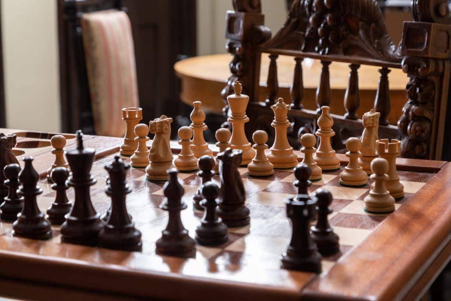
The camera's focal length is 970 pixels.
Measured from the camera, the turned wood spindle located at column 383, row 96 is 7.6 ft away.
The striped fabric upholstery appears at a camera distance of 13.1 ft.
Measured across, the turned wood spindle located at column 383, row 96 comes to 0.1 ft.
